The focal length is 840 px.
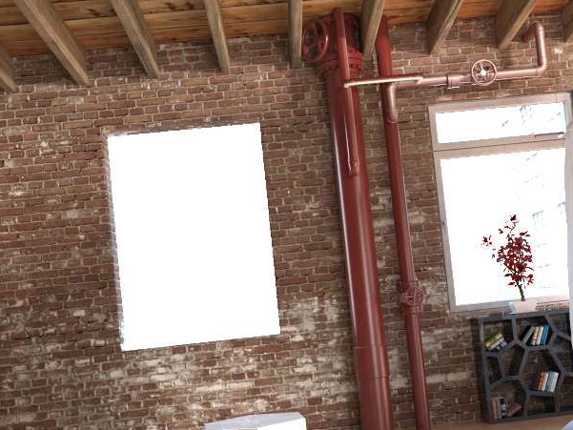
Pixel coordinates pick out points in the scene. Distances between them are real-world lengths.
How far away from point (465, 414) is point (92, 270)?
3.29 m

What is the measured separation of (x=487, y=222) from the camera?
7.07m

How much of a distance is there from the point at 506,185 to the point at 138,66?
10.7ft

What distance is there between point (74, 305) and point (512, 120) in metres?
3.97

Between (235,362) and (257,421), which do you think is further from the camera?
(235,362)

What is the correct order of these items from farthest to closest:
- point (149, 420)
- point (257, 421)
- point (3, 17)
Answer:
point (149, 420) > point (3, 17) > point (257, 421)

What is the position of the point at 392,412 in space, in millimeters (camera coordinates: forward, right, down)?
(6574, 848, 1569)

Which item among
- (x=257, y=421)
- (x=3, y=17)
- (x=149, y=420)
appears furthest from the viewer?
(x=149, y=420)

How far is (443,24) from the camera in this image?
6487mm

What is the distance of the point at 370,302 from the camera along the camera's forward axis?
21.6 feet

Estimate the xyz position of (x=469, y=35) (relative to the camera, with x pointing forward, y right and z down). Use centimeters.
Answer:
(715, 155, -152)

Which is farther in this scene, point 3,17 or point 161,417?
point 161,417

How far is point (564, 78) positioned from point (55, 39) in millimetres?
4116

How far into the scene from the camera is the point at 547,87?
23.3 ft

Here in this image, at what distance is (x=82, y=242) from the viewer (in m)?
6.97

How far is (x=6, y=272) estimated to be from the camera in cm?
694

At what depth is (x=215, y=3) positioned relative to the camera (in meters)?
5.80

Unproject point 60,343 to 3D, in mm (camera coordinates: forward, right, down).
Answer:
(6877, -1815, 1043)

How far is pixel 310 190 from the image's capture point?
7.01 metres

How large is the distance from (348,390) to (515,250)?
5.80 ft

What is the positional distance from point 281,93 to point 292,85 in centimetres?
11

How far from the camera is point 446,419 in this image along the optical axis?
22.3ft
